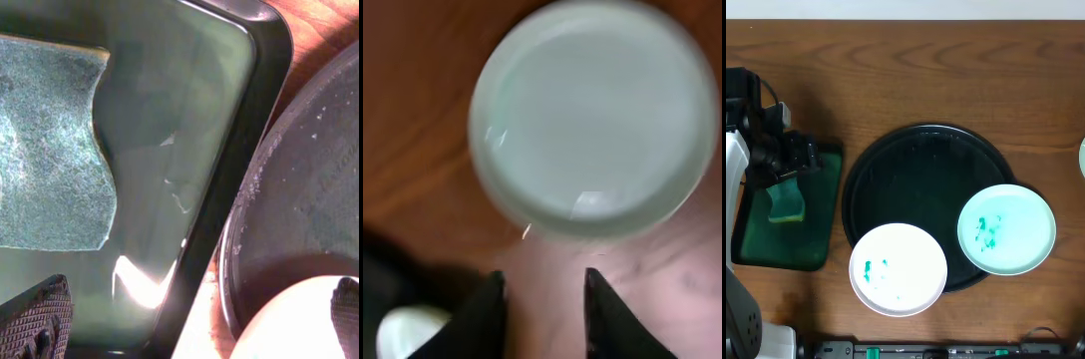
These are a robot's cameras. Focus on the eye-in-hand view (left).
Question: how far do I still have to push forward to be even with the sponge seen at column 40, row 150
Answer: approximately 0.089 metres

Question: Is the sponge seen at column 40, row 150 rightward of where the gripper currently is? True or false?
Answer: false

